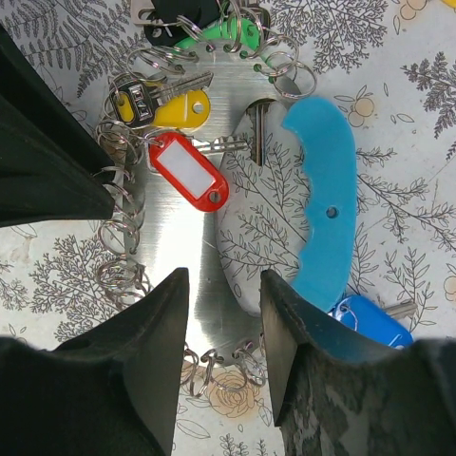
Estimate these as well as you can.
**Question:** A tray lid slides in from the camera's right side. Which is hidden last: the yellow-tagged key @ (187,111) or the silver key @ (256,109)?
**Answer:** The yellow-tagged key.

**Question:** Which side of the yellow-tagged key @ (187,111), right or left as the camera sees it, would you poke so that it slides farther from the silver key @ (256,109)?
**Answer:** Right.

